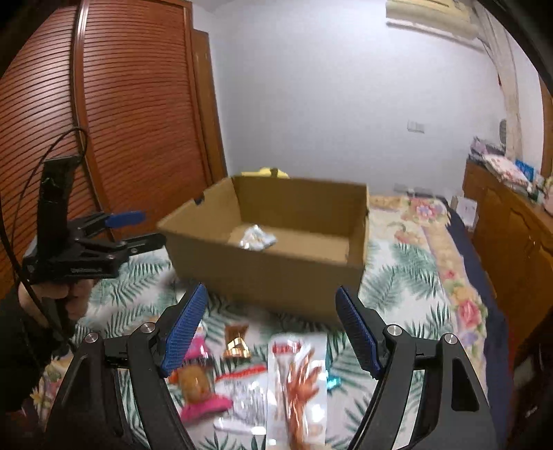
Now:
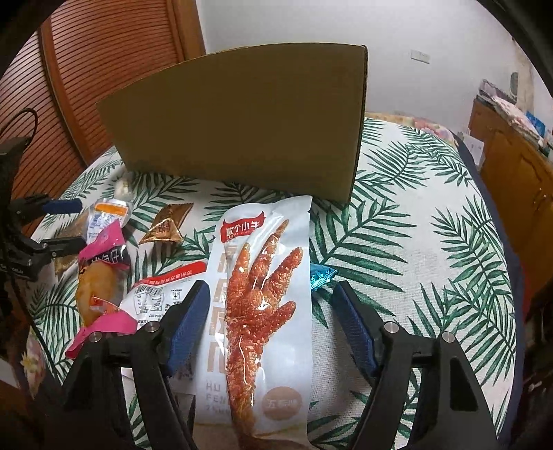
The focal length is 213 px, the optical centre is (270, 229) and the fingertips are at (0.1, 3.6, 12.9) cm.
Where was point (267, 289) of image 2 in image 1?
[306, 382]
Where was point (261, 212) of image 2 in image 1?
[298, 341]
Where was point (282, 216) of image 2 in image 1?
[311, 345]
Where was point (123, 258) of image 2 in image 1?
[210, 362]
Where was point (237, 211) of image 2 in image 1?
[283, 338]
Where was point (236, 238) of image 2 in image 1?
[284, 354]
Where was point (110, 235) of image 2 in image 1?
[197, 345]
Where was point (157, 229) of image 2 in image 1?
[234, 348]
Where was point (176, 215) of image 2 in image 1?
[241, 336]
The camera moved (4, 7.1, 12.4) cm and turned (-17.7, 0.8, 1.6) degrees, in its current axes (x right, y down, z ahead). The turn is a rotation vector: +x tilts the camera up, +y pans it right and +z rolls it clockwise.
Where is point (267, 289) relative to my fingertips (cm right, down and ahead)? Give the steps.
In image 1: (306, 382)
Lens distortion: too large to triangulate
Depth ≈ 10.8 cm
Right of the camera = (x − centre x) × depth / focal length = (267 − 270) × 10.8 / 213 = -0.2 cm
Down from the camera = (y − centre y) × depth / focal length = (289 − 229) × 10.8 / 213 = 3.0 cm
From the fingertips = (right, down, depth) − fingertips = (-0.2, 3.0, 10.8) − (0.1, 3.6, 12.9) = (-0.3, -0.6, -2.1) cm
If I closed now, would that point be between the fingertips? maybe
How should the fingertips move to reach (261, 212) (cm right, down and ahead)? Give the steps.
In image 1: (298, 341)
Lens distortion: too large to triangulate
Depth ≈ 14.5 cm
Right of the camera = (x − centre x) × depth / focal length = (261 − 270) × 14.5 / 213 = -0.6 cm
Down from the camera = (y − centre y) × depth / focal length = (212 − 229) × 14.5 / 213 = -1.2 cm
From the fingertips = (right, down, depth) − fingertips = (-0.6, -1.2, 14.5) − (0.1, 3.6, 12.9) = (-0.7, -4.8, 1.6) cm
If I closed now, would that point be between the fingertips? no
